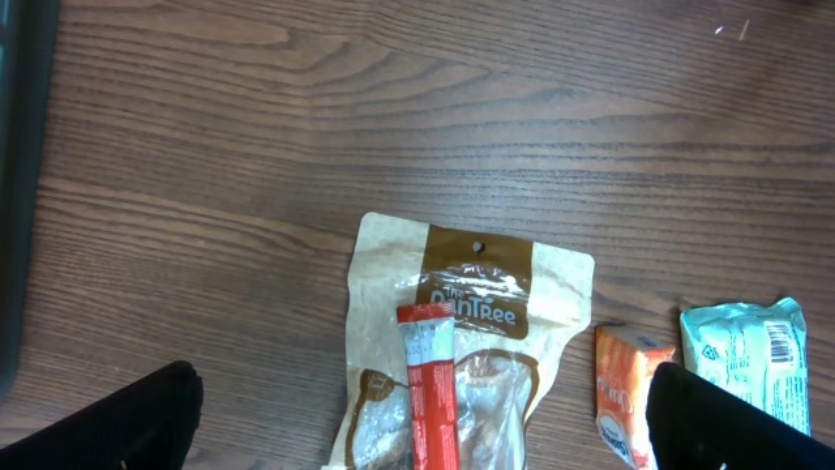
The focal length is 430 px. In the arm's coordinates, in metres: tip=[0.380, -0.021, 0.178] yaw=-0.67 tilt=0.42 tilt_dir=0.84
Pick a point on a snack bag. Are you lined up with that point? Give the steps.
Snack bag: pixel (514, 282)
Going straight down, the gripper lands at: (410, 282)
Gap right in the picture ≈ 0.065 m
Gap up in the picture ≈ -0.001 m
Picture right, in the arm's axes = (cos(yaw), sin(yaw)) = (cos(-0.67), sin(-0.67)) = (0.784, -0.621)
Picture up, in the arm's axes = (-sin(yaw), cos(yaw)) = (0.621, 0.784)
Move = gap right × picture right + gap up × picture up = 0.065 × (0.784, -0.621) + (-0.001) × (0.621, 0.784) = (0.050, -0.041) m
New position = tip + move = (0.380, -0.021) + (0.050, -0.041) = (0.430, -0.062) m
Distance to move = √(0.050² + (-0.041)²) = 0.065 m
Lined up (within 0.02 m)? 0.065 ≥ 0.02, so no
